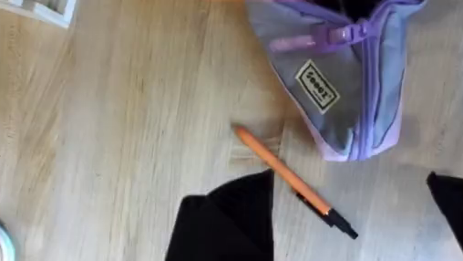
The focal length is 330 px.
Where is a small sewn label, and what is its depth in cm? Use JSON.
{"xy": [321, 92], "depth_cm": 25.5}
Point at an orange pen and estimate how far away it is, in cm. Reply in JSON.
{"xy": [307, 194], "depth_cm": 30.2}
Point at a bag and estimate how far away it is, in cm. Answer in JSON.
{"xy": [337, 56], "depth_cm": 23.8}
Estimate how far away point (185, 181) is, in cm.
32.7
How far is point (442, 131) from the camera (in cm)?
29.4
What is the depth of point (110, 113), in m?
0.335
